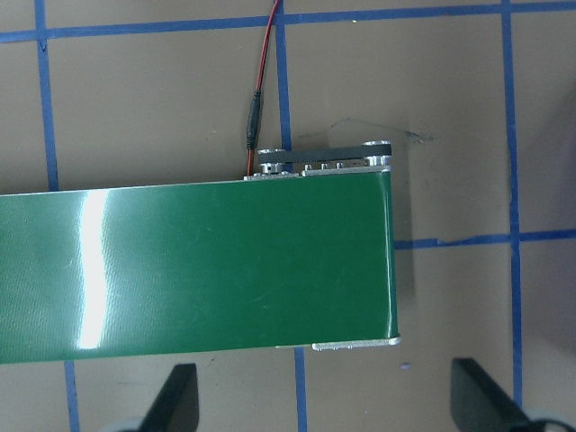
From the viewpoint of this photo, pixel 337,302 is 38 centimeters away.
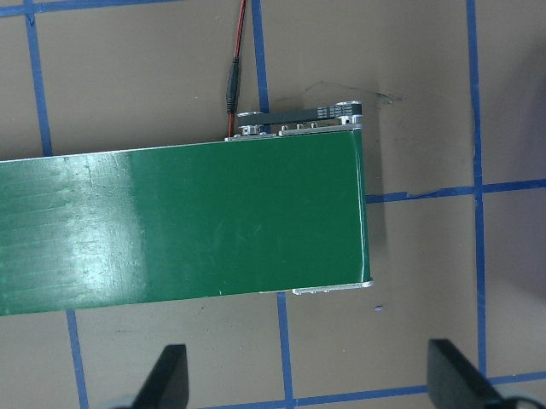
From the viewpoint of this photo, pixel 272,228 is 39 centimeters away.
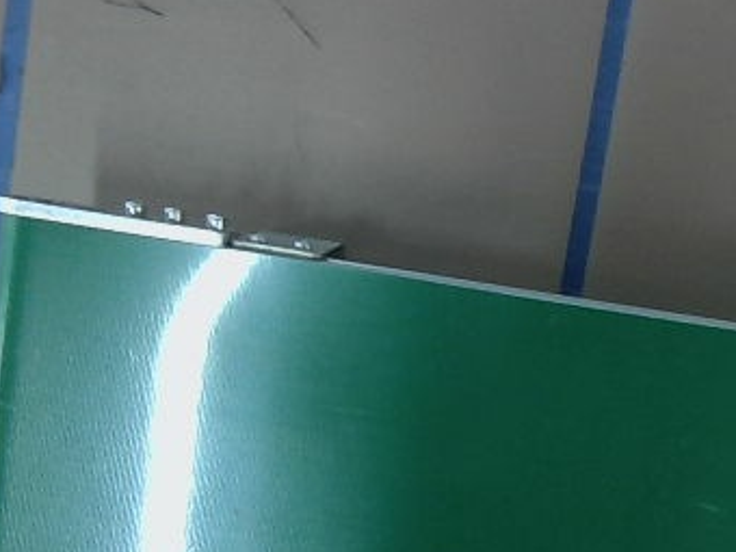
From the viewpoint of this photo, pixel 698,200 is 42 centimeters away.
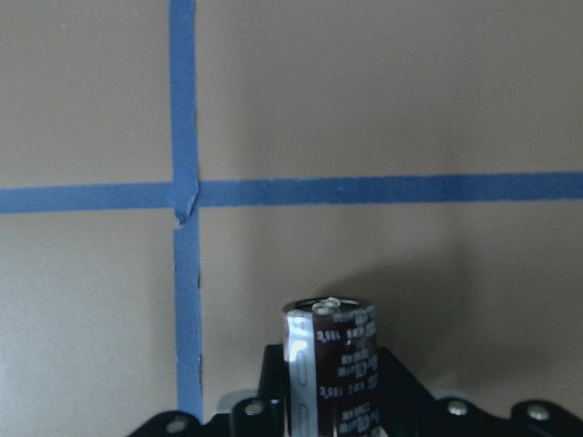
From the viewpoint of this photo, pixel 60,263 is 17 centimeters away.
